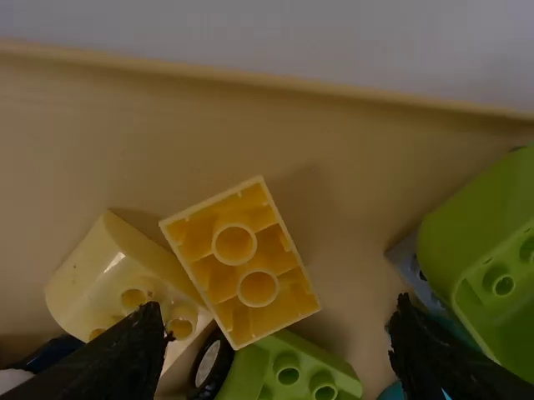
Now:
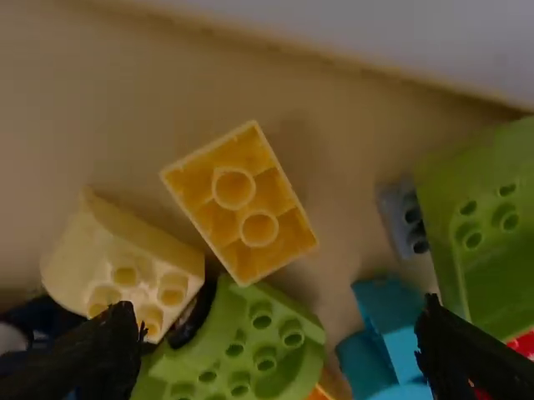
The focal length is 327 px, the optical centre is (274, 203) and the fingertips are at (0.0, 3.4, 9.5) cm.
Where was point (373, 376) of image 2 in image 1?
out of view
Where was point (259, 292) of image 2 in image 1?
[280, 342]
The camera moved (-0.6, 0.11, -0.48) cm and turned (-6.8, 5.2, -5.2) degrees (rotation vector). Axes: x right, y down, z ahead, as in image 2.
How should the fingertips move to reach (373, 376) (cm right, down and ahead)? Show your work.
Same point in image 1: out of view, so can't triangulate
Estimated depth ≈ 14.8 cm
Right of the camera = (x - centre x) · depth / focal length = (373 - 274) · 14.8 / 327 = 4.5 cm
Down from the camera = (y - centre y) · depth / focal length = (376 - 203) · 14.8 / 327 = 7.8 cm
From the fingertips = (right, down, depth) - fingertips = (4.5, 7.8, 14.8) - (0.0, 3.4, 9.5) = (4.5, 4.4, 5.3) cm
Between the fingers? no
